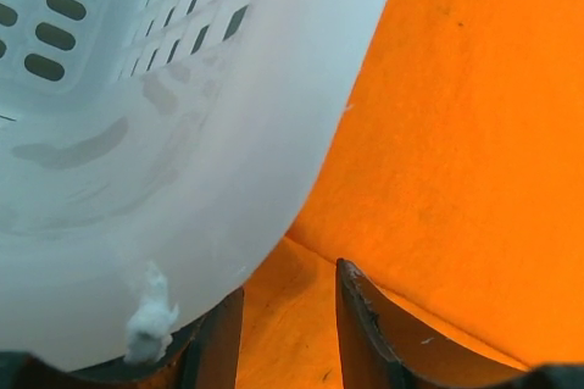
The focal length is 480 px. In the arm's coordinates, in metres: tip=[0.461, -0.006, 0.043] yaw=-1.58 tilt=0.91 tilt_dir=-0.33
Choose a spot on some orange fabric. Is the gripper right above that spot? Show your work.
Orange fabric: at (493, 183)
Going straight down, the gripper lands at: (269, 266)
Offset right in the image ≈ 0.100 m
Offset up in the image ≈ 0.029 m
Image right, in the arm's axes = (cos(yaw), sin(yaw)) = (cos(-1.58), sin(-1.58)) = (-0.009, -1.000)
Image up, in the arm's axes = (-sin(yaw), cos(yaw)) = (1.000, -0.009)
Move = offset right × image right + offset up × image up = 0.100 × (-0.009, -1.000) + 0.029 × (1.000, -0.009) = (0.028, -0.100) m
Target = tip + move = (0.461, -0.006) + (0.028, -0.100) = (0.489, -0.106) m
Distance to move = √(0.028² + (-0.100)²) = 0.104 m
Lined up (within 0.02 m)? 0.104 ≥ 0.02, so no
